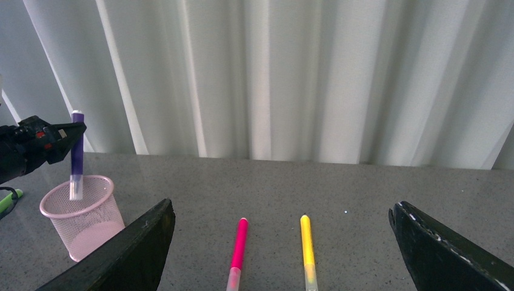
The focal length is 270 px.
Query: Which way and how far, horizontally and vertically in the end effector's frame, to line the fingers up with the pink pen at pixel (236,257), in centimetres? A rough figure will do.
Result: 4 centimetres left, 27 centimetres down
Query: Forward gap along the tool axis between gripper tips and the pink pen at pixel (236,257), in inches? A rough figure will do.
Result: 6 inches
